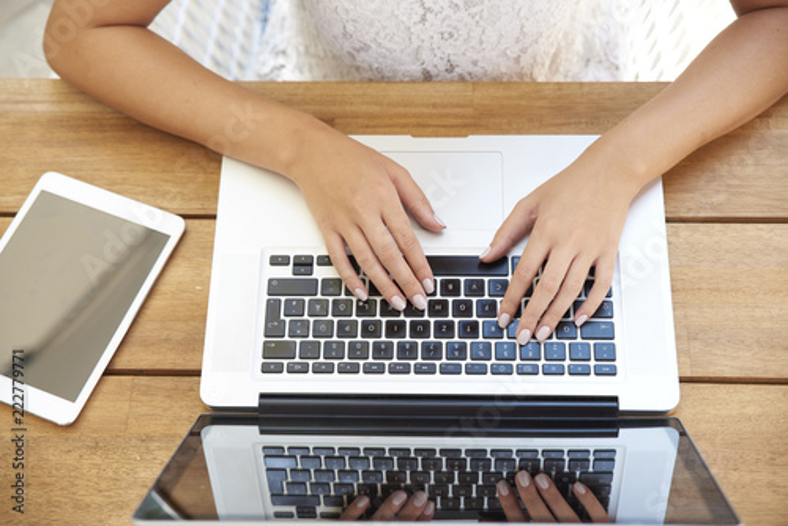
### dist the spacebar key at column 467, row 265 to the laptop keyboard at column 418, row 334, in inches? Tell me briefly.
Looks like 2.8 in.

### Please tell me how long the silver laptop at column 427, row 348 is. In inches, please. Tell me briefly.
About 14.3 in, I think.

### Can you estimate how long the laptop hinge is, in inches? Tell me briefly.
Estimated 10.7 in.

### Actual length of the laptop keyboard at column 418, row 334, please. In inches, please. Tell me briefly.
Around 10.8 in long.

